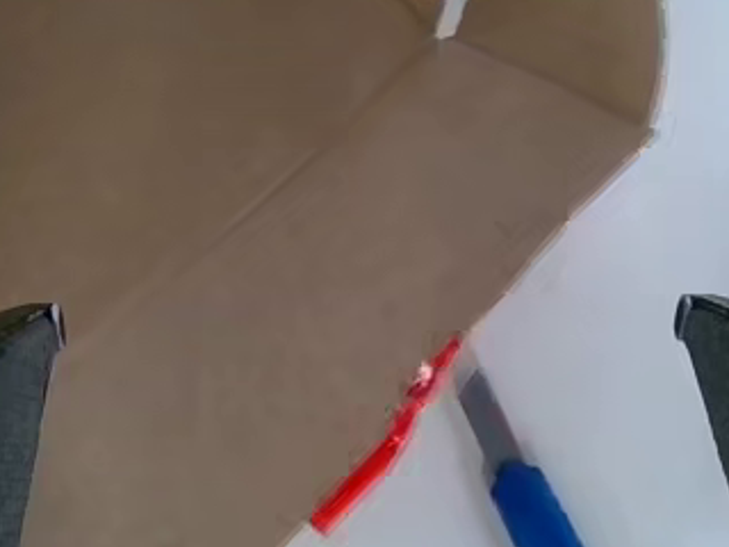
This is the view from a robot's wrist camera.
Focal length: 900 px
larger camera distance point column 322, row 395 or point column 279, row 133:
point column 279, row 133
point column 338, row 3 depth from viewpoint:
231 mm
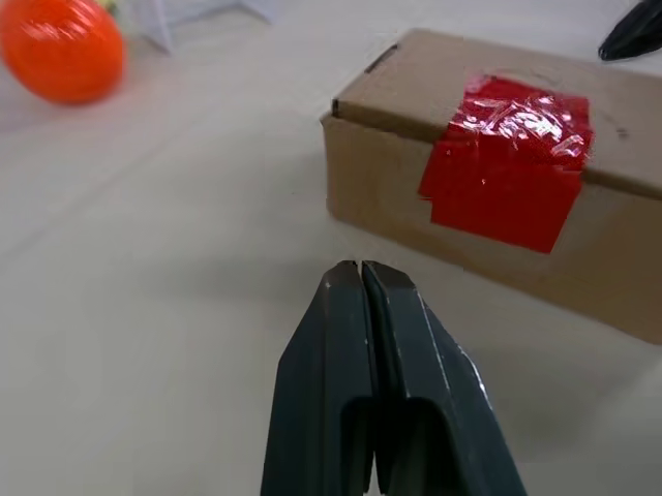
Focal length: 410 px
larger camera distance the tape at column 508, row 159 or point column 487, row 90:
point column 487, row 90
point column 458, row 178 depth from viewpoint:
144 mm
